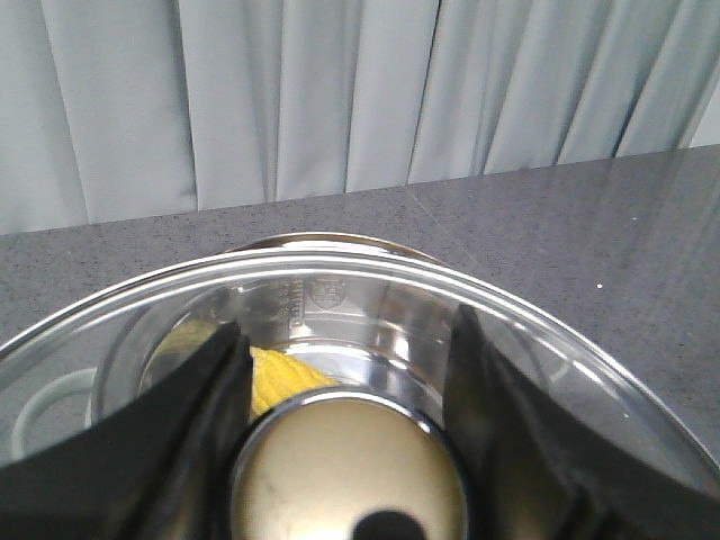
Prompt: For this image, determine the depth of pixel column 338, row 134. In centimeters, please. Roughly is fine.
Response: Roughly 69 cm from the viewpoint.

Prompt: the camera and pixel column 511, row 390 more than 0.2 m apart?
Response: No

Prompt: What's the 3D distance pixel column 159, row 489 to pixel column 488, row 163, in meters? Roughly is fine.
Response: ~0.78 m

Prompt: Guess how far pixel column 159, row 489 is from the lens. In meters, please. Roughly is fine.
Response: Maybe 0.07 m.

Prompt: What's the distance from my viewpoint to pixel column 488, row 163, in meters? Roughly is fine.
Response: The depth is 0.81 m.

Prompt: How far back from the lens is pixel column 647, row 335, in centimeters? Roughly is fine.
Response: The depth is 54 cm.

